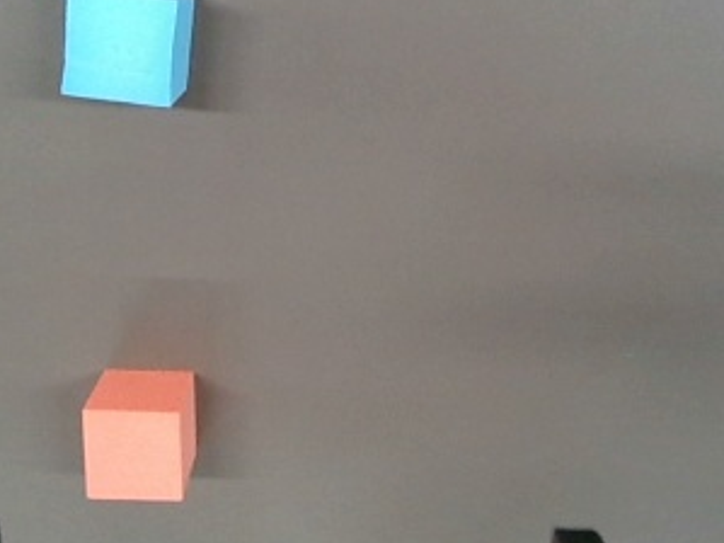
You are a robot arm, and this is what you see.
Query: Does the spot at <480, 449> lie beyond 100 cm of the camera?
a) Yes
b) No
Result: b
Query: Along the viewing direction, how far away is the spot at <713, 294>?
a) 63.0 cm
b) 35.4 cm
c) 111.9 cm
Result: a
Query: The spot at <437, 430> — depth?
a) 66.0 cm
b) 252.3 cm
c) 129.0 cm
d) 493.5 cm
Result: a
Query: From where this photo was taken, how far away is the spot at <214, 376>?
a) 64.1 cm
b) 120.4 cm
c) 34.1 cm
d) 18.1 cm
Result: a
Query: Could you estimate how far the spot at <611, 270> is from the camera?
a) 117.7 cm
b) 17.3 cm
c) 32.8 cm
d) 62.1 cm
Result: d
Query: Estimate the camera's range to the spot at <700, 473>.
a) 67.8 cm
b) 183.4 cm
c) 111.5 cm
d) 301.6 cm
Result: a
